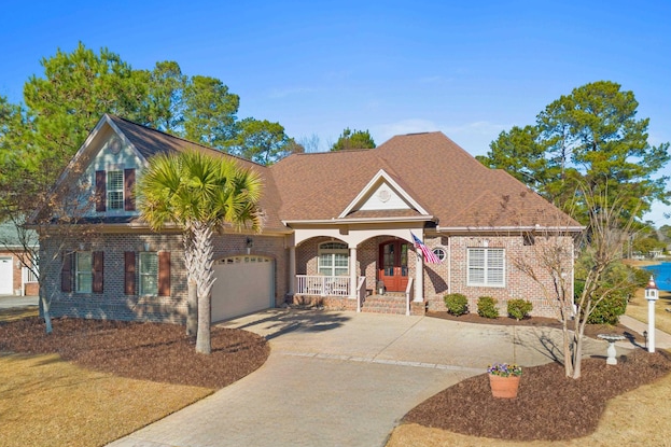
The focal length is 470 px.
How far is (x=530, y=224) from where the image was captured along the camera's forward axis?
59.1 ft

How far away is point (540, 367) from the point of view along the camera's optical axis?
1091 cm

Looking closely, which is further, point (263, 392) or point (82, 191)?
point (82, 191)

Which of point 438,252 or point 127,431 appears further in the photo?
point 438,252

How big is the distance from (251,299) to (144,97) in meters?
14.4

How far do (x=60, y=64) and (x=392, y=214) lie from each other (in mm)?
19582

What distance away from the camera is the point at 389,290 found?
22346 millimetres

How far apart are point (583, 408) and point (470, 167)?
16.7m

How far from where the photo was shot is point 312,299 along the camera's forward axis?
2137 cm

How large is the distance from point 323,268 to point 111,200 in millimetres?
9876

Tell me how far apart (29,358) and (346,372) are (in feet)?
27.2

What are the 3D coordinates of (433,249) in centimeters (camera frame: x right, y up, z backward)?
(428, -113, -2071)

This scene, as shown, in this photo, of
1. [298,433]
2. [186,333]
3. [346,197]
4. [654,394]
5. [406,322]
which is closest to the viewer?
[298,433]

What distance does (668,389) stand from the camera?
981cm

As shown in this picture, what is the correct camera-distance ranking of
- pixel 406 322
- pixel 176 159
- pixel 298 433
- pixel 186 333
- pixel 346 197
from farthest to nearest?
pixel 346 197 > pixel 406 322 > pixel 186 333 > pixel 176 159 > pixel 298 433

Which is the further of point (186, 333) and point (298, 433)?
point (186, 333)

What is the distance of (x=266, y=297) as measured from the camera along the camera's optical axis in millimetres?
20966

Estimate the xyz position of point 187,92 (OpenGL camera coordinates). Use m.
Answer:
(-14.15, 12.61, -45.55)

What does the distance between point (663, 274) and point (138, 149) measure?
39912 millimetres

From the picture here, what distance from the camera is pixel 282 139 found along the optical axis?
5012 cm

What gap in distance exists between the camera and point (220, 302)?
17.7 metres

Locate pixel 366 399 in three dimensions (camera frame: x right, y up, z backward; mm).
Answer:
(608, -3409, -9219)

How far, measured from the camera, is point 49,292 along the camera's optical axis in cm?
1882
